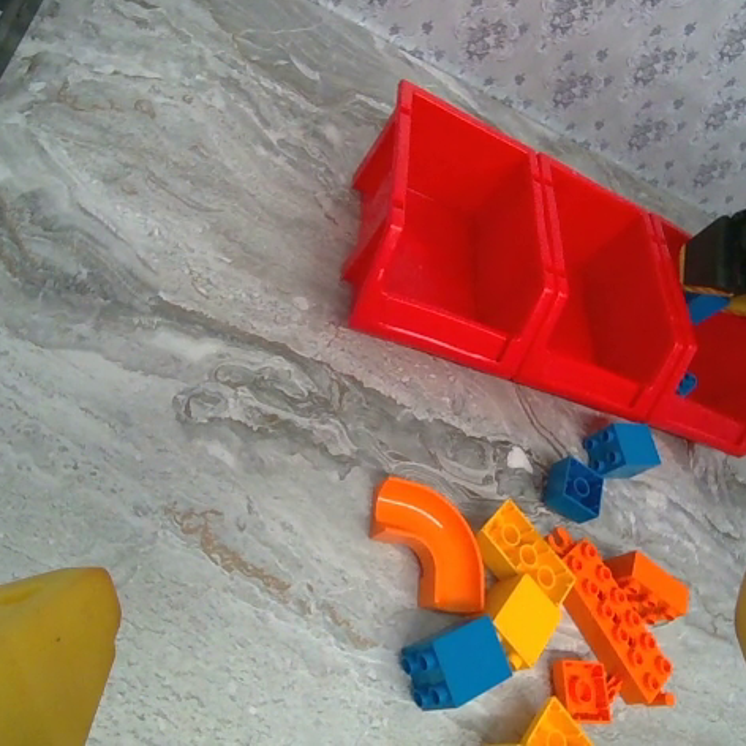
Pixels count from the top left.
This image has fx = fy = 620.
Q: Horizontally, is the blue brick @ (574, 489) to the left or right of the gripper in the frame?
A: right
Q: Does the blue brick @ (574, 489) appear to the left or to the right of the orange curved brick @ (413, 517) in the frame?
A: right
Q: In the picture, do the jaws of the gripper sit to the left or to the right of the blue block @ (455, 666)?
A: left
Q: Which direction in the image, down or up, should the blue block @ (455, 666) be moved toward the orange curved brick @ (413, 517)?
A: up
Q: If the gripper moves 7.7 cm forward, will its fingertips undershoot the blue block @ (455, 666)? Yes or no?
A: yes
